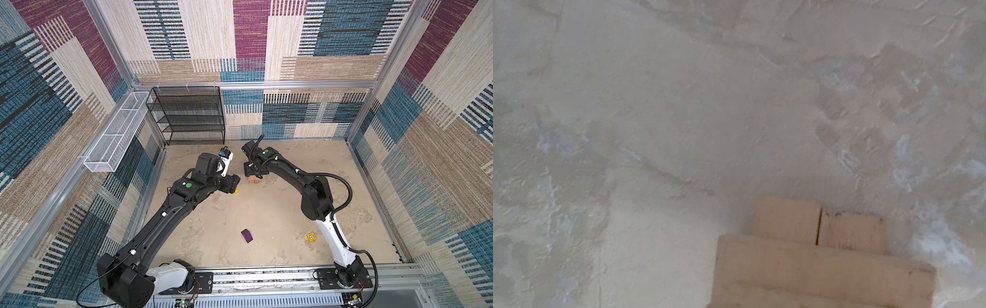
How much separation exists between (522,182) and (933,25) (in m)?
0.183

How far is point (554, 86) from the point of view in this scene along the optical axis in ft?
0.605

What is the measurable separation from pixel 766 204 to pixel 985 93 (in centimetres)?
9.7

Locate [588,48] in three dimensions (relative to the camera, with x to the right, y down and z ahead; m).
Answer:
(-0.062, -0.040, 0.183)

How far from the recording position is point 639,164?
0.174 m

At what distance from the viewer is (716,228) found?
165 millimetres

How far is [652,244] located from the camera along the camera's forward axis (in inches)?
6.68

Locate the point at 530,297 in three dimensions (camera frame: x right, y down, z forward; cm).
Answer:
(-8.9, 5.9, 17.9)

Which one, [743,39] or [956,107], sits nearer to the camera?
[956,107]

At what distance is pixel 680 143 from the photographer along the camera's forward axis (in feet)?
0.561

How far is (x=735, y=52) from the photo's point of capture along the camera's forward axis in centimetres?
16.9

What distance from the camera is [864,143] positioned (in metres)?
0.155

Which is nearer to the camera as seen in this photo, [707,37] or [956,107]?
[956,107]

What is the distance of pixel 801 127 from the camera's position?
0.161 meters

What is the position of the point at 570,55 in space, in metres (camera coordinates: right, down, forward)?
(-0.070, -0.037, 0.184)

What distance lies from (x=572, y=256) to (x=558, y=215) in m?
0.018

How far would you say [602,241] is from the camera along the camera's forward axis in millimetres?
174

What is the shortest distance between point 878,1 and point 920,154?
0.060 metres

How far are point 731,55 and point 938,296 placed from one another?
12.6 centimetres

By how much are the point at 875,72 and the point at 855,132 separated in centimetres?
2.4

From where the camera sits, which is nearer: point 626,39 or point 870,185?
point 870,185
